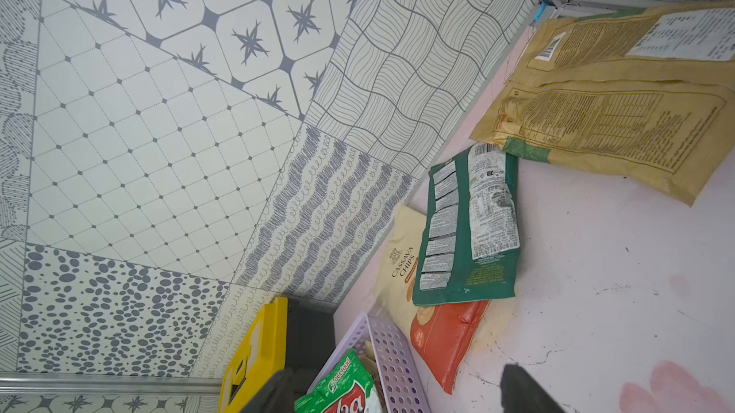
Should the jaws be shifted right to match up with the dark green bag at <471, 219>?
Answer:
Yes.
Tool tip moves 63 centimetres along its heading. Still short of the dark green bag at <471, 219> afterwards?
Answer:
No.
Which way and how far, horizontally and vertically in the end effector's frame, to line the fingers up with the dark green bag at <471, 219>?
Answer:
Right: 11.3 centimetres / down: 11.9 centimetres.
